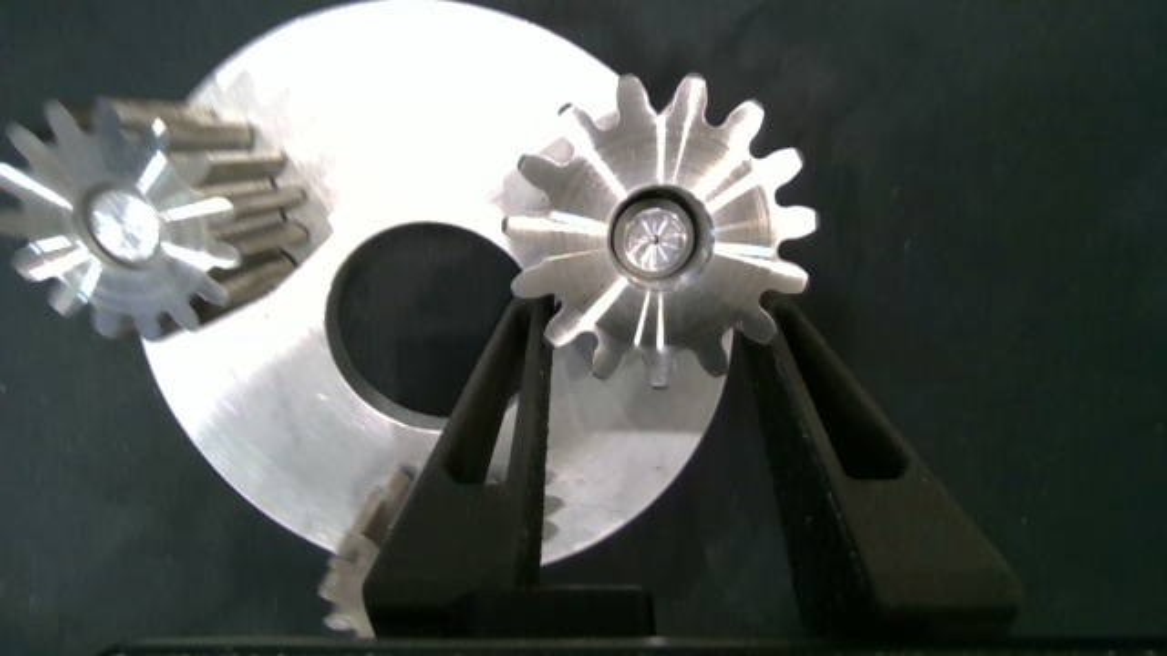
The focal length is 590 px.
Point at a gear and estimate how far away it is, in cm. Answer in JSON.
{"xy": [659, 234], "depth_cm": 9.7}
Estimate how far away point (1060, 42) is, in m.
0.119
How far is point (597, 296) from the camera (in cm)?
9.7
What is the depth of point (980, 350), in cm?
14.1
